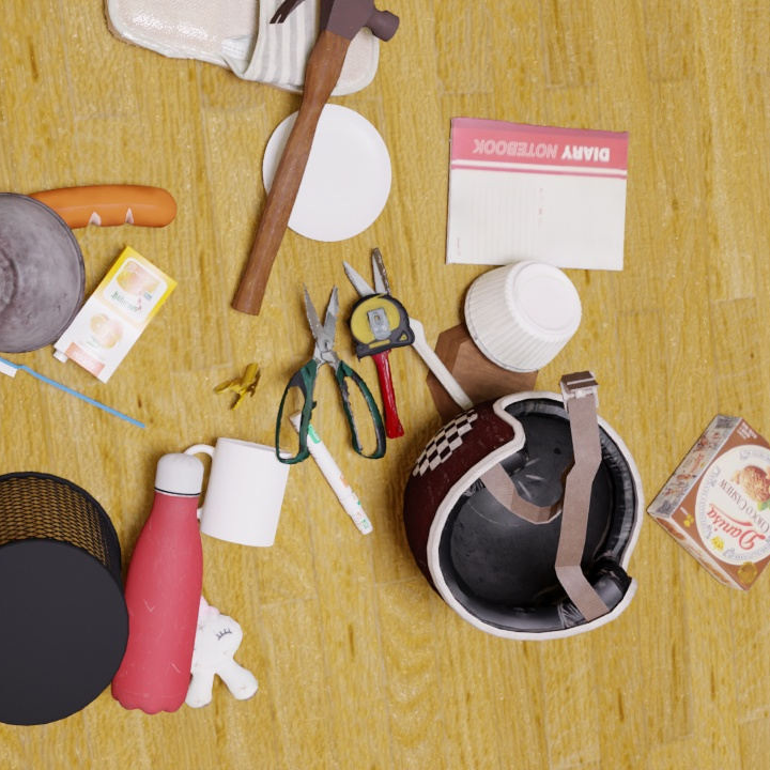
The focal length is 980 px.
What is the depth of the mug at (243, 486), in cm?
95.5
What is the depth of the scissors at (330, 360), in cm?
98.3
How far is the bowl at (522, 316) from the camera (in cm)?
99.9
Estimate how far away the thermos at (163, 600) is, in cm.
91.9
